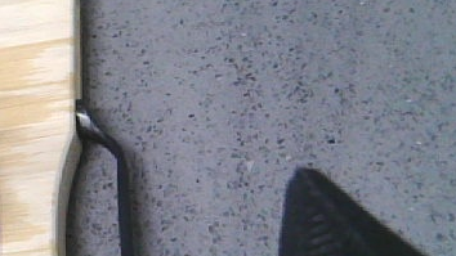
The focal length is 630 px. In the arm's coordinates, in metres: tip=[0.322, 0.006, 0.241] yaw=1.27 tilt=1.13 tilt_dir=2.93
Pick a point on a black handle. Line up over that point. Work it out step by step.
Black handle: at (126, 228)
Where the gripper would land: below the picture
Error right in the picture ≈ -0.029 m
Error up in the picture ≈ 0.057 m
Picture right, in the arm's axes = (cos(yaw), sin(yaw)) = (cos(1.27), sin(1.27)) = (0.296, 0.955)
Picture up, in the arm's axes = (-sin(yaw), cos(yaw)) = (-0.955, 0.296)
Move = error right × picture right + error up × picture up = -0.029 × (0.296, 0.955) + 0.057 × (-0.955, 0.296) = (-0.063, -0.011) m
Target = tip + move = (0.322, 0.006) + (-0.063, -0.011) = (0.259, -0.005) m
Length of the move = √((-0.063)² + (-0.011)²) = 0.064 m
Lined up to begin with (within 0.02 m)? 0.064 ≥ 0.02, so no
